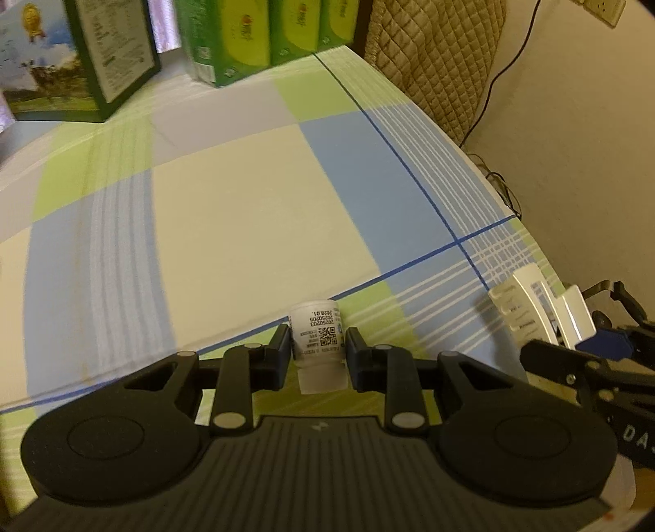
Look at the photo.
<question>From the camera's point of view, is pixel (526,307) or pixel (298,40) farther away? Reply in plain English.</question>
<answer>Looks like pixel (298,40).</answer>
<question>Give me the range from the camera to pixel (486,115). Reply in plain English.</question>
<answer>Roughly 67.7 cm from the viewpoint.</answer>
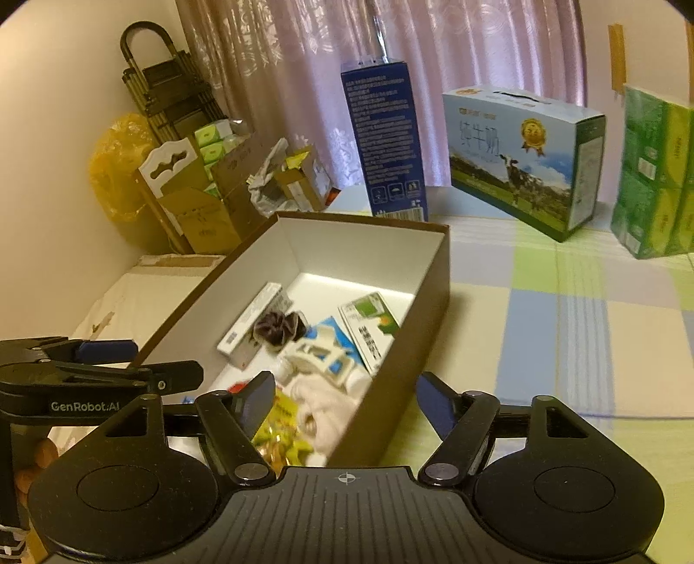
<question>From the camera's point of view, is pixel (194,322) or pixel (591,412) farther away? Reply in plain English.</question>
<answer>Looks like pixel (194,322).</answer>
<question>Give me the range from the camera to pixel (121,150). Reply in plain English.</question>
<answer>Roughly 102.2 cm from the viewpoint.</answer>
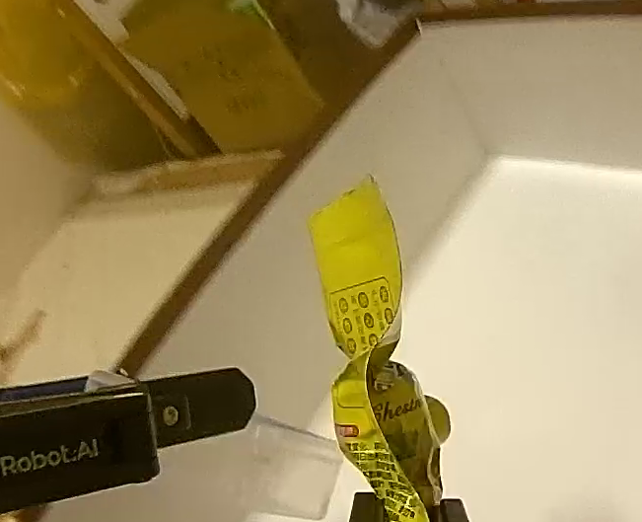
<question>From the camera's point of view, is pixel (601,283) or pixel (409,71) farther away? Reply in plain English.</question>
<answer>Looks like pixel (409,71).</answer>
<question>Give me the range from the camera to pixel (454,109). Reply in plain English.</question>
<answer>Roughly 44.2 cm from the viewpoint.</answer>
